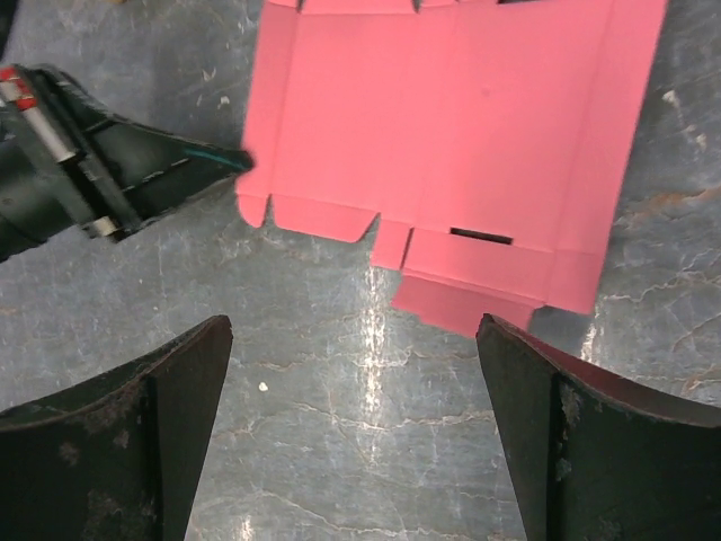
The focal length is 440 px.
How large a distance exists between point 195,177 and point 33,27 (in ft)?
0.896

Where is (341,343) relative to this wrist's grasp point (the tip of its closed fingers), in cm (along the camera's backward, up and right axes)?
(-13.2, -2.8, -0.8)

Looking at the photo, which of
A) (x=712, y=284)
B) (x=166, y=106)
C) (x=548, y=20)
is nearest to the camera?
(x=712, y=284)

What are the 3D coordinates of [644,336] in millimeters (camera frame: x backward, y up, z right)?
(-215, -32, 141)

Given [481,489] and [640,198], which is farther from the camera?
[481,489]

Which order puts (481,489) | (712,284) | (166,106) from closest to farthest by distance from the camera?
(712,284), (481,489), (166,106)

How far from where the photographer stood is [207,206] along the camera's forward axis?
1.047 feet

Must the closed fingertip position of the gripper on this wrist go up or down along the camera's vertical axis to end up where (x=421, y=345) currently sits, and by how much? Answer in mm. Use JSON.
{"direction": "down", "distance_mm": 26}

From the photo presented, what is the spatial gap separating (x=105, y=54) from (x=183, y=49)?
0.084 metres

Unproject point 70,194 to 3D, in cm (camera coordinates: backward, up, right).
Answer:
(-23.5, 4.1, -15.5)

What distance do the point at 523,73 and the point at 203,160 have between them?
0.190m

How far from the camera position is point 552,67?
0.224 meters

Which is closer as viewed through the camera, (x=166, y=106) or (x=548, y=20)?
(x=548, y=20)

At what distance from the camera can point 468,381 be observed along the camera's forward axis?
251 millimetres

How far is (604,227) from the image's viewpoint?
213 millimetres

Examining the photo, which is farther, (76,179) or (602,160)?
(76,179)

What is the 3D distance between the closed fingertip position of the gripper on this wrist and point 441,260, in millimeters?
117

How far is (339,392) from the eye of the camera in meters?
0.283

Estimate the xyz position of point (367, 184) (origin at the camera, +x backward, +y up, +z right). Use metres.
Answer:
(-0.268, 0.053, 0.006)

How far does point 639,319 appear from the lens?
0.709 ft

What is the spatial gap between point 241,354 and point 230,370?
1.6 centimetres

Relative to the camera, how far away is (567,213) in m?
0.222

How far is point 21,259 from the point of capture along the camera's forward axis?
1.343 ft

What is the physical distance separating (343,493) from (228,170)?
0.221 meters

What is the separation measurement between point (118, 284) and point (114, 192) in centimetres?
13.7

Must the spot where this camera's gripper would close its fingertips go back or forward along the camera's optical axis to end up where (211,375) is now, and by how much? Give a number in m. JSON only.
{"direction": "back", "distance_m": 0.018}

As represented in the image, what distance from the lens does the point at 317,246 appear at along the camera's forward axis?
11.22 inches
